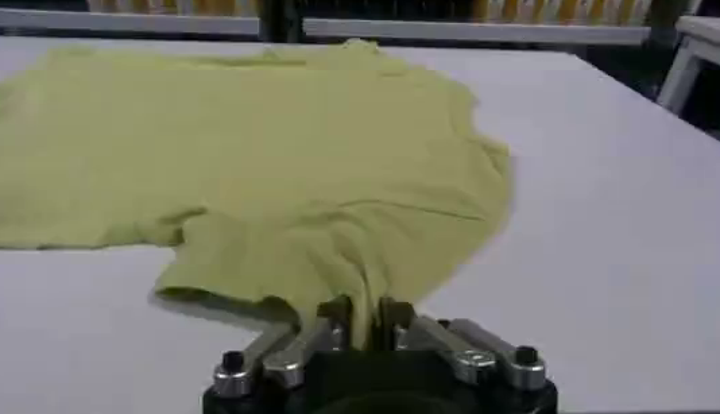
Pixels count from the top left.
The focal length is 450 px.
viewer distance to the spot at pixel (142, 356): 20.1 centimeters
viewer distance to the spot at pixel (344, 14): 113.6 centimeters
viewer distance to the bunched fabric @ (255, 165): 35.4 centimeters
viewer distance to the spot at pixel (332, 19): 112.0 centimeters
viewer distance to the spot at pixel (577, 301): 24.5 centimeters
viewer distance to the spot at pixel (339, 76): 53.9 centimeters
